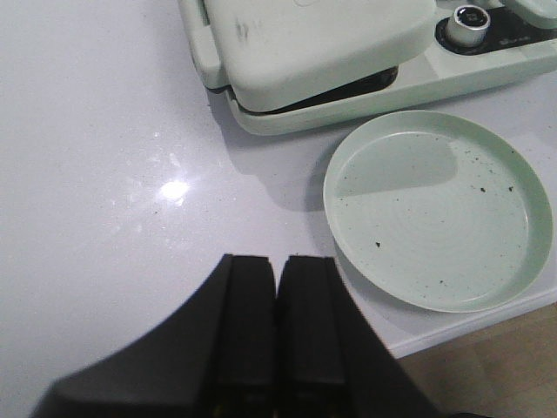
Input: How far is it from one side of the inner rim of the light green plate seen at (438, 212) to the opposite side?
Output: 7 inches
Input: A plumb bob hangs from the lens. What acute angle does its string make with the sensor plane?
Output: 64 degrees
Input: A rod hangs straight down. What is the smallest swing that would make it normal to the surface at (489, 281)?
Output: 1 degree
